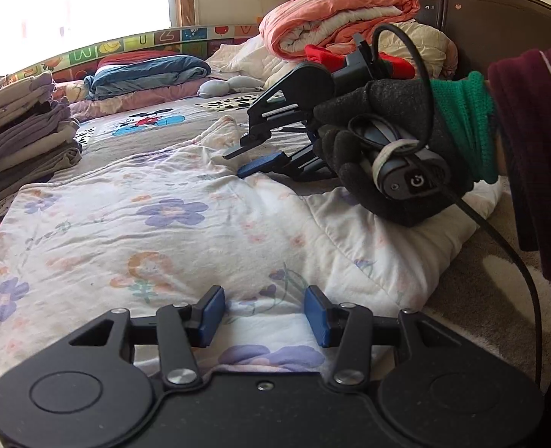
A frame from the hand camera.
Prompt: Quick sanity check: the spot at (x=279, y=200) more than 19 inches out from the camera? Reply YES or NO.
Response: NO

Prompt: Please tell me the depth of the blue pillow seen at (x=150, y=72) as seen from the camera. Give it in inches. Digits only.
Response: 41.2

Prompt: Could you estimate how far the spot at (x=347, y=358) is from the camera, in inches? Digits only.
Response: 2.6

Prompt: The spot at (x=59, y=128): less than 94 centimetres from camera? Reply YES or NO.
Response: YES

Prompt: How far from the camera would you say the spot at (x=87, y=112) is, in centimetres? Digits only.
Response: 94.0

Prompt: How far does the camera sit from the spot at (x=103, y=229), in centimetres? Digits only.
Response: 18.8

